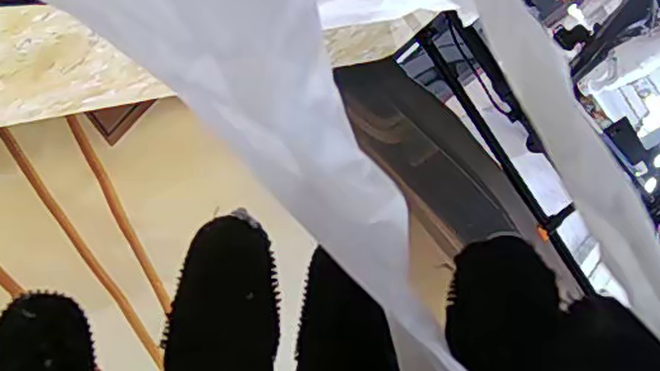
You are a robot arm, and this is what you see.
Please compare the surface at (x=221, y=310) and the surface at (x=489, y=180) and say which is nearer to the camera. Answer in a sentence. In the comparison between the surface at (x=221, y=310) and the surface at (x=489, y=180), the closer to the camera is the surface at (x=221, y=310).
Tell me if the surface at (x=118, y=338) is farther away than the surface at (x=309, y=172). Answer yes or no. yes
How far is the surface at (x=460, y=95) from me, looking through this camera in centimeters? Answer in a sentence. The camera is separated from the surface at (x=460, y=95) by 112.5 cm.
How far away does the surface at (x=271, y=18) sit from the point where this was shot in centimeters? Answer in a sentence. Measured from the camera, the surface at (x=271, y=18) is 9.3 cm away.
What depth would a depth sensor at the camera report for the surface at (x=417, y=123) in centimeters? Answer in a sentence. The camera is separated from the surface at (x=417, y=123) by 101.0 cm.
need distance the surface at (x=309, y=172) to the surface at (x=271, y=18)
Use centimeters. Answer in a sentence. The real-world distance between the surface at (x=309, y=172) and the surface at (x=271, y=18) is approximately 2.0 cm.
